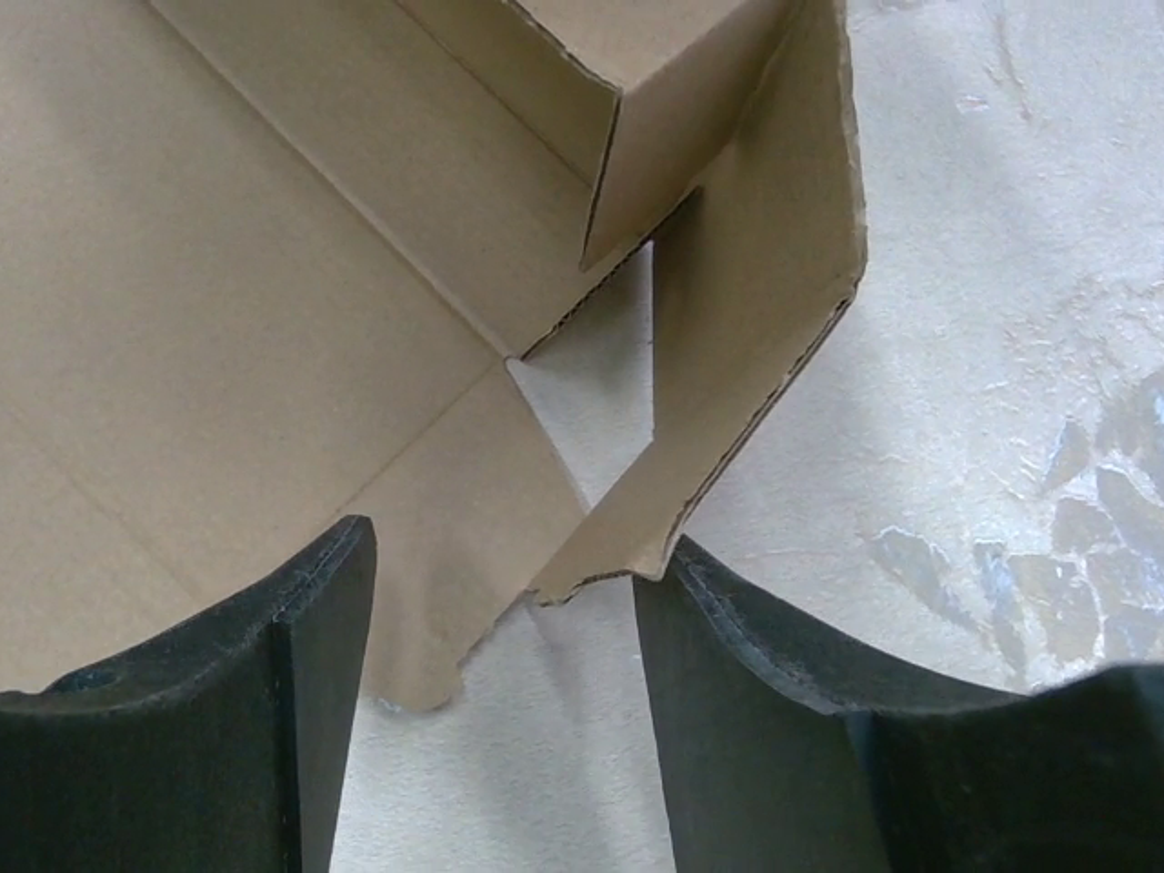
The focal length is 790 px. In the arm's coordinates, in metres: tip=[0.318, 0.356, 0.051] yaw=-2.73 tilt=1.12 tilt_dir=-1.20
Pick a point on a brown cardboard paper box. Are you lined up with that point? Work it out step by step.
Brown cardboard paper box: pixel (150, 277)
Spot straight below the gripper: (488, 549)
Gap right in the image ≈ -0.084 m
Gap up in the image ≈ 0.066 m
Image right, in the arm's axes = (cos(yaw), sin(yaw)) = (cos(-2.73), sin(-2.73)) = (-0.916, -0.400)
Image up, in the arm's axes = (-sin(yaw), cos(yaw)) = (0.400, -0.916)
Move = gap right × image right + gap up × image up = -0.084 × (-0.916, -0.400) + 0.066 × (0.400, -0.916) = (0.103, -0.027) m
New position = tip + move = (0.318, 0.356) + (0.103, -0.027) = (0.421, 0.329) m
Length of the move = √(0.103² + (-0.027)²) = 0.106 m
Lined up (within 0.02 m)? 0.106 ≥ 0.02, so no
